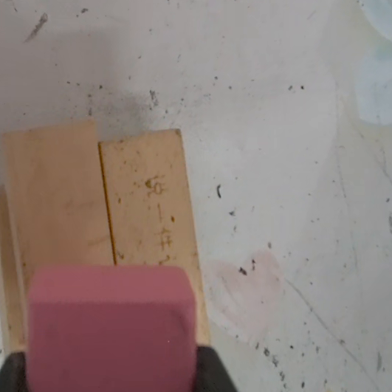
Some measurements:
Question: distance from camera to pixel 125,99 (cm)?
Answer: About 17.9 centimetres.

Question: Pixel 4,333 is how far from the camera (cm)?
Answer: About 16.5 centimetres.

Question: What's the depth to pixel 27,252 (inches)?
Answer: About 4.9 inches.

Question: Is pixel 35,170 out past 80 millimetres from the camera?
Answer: Yes.

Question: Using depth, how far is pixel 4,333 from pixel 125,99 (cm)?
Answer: About 8.5 centimetres.

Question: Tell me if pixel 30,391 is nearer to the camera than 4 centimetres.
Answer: No.

